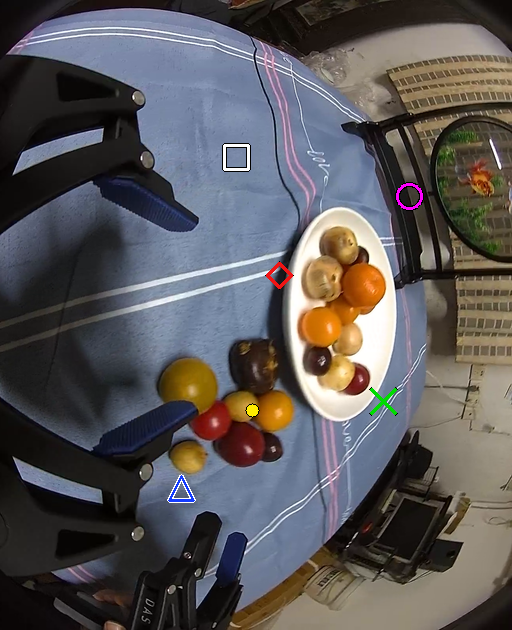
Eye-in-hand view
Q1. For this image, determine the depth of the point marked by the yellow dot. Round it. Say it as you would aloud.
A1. Seven inches

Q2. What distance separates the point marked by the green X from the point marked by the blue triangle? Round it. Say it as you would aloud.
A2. Fifteen inches

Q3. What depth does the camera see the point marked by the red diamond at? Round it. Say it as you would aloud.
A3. Nine inches

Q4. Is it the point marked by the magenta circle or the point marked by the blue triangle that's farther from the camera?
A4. The point marked by the magenta circle

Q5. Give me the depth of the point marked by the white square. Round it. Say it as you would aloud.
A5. Eight inches

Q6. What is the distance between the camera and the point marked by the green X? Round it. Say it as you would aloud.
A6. Fifteen inches

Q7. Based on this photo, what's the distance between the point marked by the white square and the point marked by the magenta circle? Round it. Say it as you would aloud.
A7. Sixteen inches

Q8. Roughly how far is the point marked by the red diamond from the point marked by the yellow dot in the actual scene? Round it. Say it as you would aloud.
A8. Five inches

